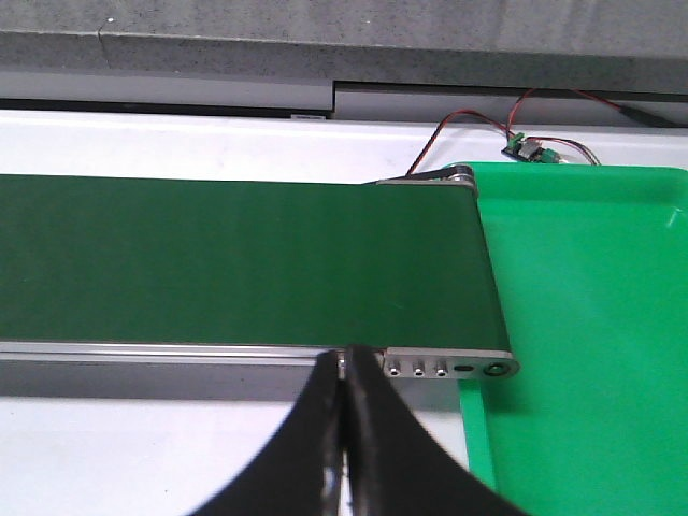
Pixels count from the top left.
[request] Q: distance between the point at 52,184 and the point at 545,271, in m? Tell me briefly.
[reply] Straight-line distance, the point at 52,184 to the point at 545,271: 0.394 metres.
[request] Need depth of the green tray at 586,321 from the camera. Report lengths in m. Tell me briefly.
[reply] The camera sees the green tray at 586,321 at a depth of 0.405 metres.
